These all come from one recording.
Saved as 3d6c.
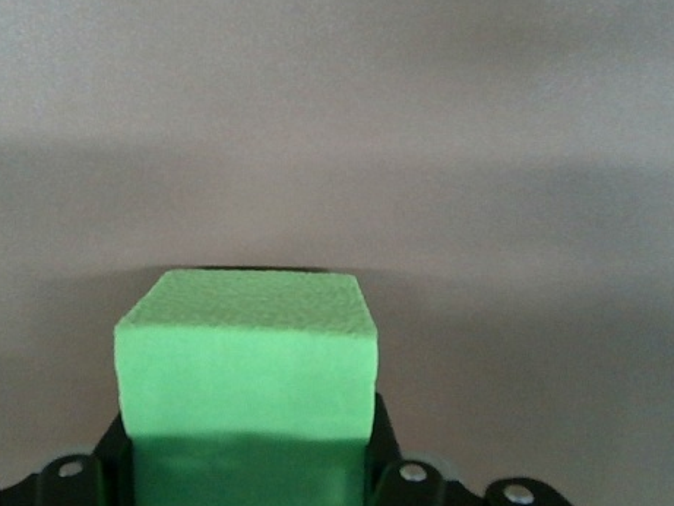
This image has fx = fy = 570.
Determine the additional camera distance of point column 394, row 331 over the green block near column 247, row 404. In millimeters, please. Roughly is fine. 77 mm.
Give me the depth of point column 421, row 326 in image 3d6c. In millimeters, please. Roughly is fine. 204 mm.
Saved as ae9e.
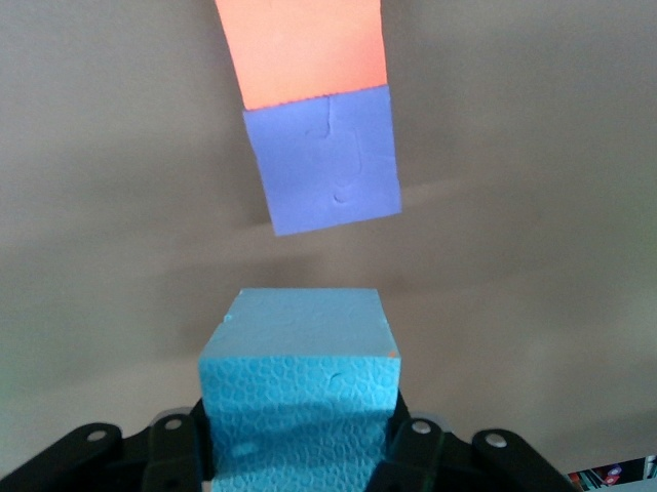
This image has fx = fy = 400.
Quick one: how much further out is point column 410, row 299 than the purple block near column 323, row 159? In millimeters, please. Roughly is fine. 118 mm.
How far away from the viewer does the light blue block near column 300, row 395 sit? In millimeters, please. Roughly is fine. 116 mm.
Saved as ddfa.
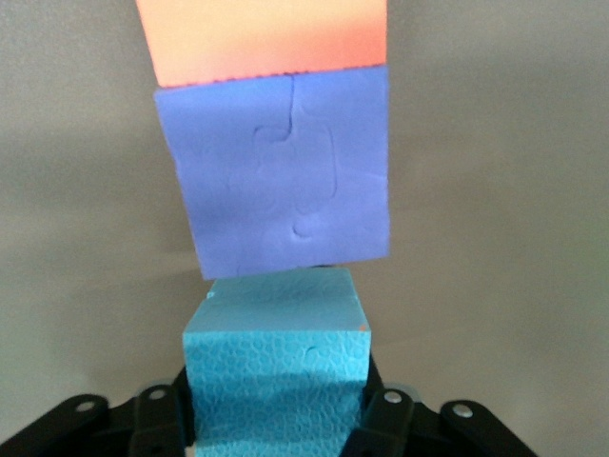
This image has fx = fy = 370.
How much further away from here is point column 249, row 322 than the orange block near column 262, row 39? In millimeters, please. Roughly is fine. 27 mm.
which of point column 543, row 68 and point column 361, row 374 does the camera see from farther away Point column 543, row 68.
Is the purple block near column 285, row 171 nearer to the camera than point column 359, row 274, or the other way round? The purple block near column 285, row 171.
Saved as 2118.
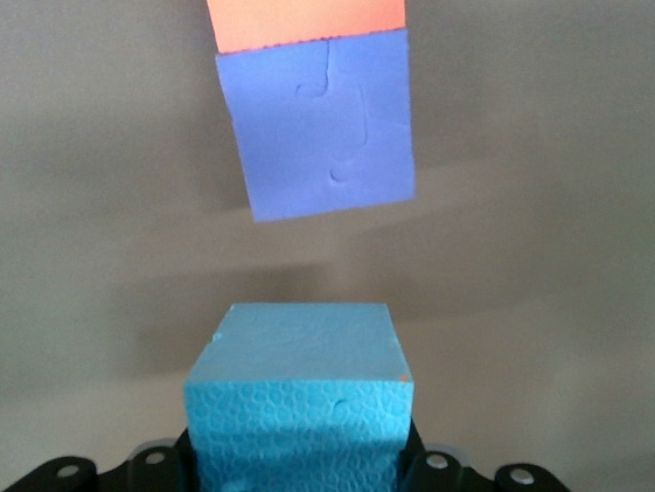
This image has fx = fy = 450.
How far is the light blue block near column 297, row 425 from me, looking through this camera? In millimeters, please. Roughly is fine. 115 mm.
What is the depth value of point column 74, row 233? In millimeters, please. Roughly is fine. 229 mm.
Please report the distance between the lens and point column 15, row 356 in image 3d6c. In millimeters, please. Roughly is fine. 187 mm.
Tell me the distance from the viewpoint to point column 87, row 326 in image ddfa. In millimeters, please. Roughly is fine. 193 mm.
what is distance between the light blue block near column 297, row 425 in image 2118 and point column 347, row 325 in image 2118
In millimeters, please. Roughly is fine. 42 mm.
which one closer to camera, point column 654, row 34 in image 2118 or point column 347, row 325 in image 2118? Point column 347, row 325 in image 2118.
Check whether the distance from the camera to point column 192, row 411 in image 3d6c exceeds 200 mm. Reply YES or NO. NO.
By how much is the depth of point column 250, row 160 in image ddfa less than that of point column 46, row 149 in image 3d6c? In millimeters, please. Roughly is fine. 67 mm.
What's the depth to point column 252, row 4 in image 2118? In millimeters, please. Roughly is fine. 135 mm.
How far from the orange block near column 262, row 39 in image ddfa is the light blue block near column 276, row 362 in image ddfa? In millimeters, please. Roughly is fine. 91 mm.
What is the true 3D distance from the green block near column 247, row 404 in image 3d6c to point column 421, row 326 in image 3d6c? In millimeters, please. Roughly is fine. 93 mm.
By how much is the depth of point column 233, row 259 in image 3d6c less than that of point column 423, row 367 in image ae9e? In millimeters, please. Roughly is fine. 143 mm.
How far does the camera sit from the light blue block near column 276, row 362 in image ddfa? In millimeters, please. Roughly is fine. 114 mm.
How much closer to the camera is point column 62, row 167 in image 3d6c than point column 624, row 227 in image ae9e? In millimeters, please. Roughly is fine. 106 mm.
